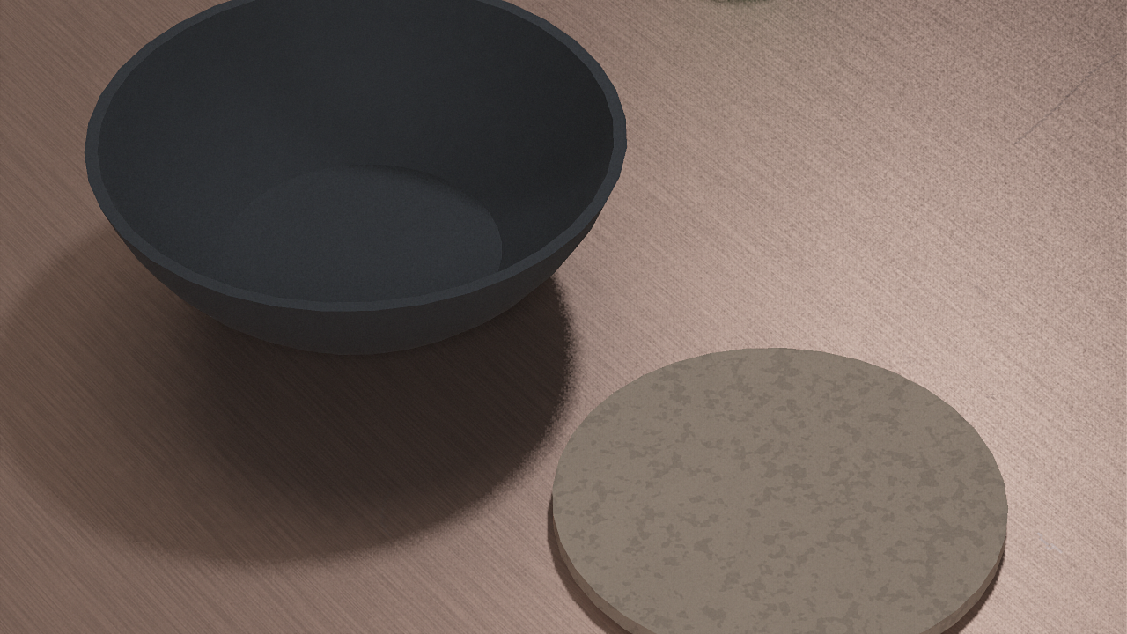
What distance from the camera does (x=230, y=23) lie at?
2.838ft

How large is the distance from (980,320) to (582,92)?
0.106 meters

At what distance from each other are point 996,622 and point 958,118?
0.568ft

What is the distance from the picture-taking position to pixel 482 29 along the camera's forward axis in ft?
2.847

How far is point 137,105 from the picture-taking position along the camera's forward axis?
2.778ft

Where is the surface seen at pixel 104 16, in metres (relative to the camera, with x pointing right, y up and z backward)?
(-0.117, 0.077, -0.928)

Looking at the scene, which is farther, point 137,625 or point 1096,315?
point 1096,315

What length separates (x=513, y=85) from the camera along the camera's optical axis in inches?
34.07

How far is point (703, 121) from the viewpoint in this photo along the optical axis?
0.894 m

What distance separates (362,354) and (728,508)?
0.092 meters

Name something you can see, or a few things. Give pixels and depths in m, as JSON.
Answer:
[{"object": "bowl", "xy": [356, 165], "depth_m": 0.874}]

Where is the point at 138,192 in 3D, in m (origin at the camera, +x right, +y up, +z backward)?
(-0.098, 0.029, -0.837)

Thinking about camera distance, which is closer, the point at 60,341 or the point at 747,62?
the point at 60,341

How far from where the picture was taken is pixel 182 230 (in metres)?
0.844

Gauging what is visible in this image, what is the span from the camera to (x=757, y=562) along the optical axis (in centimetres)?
77.2

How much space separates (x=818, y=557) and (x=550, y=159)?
5.22 inches

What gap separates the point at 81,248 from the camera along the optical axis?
85.7cm
